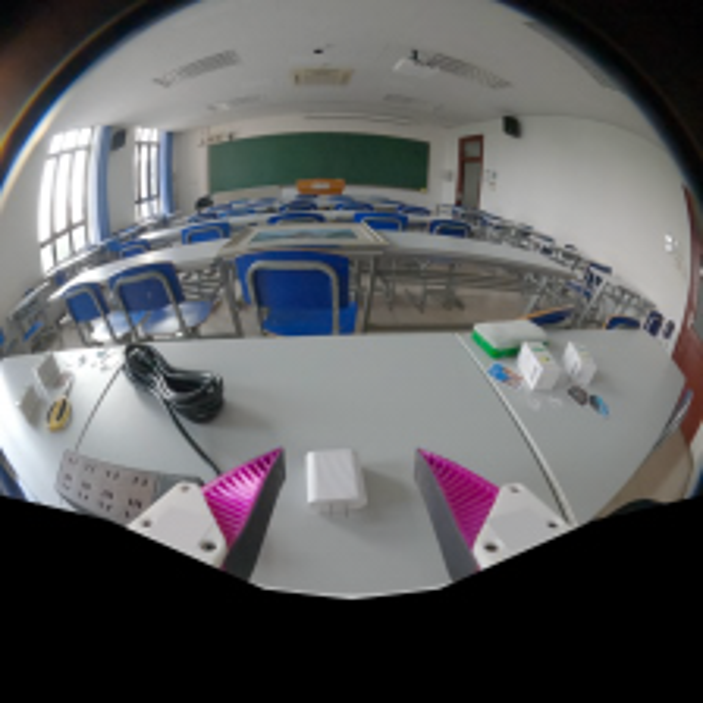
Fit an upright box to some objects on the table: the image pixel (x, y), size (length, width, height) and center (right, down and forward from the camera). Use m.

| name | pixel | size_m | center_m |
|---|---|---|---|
| white power adapter | [334, 478] | [0.054, 0.049, 0.028] | [-0.015, 0.117, 0.225] |

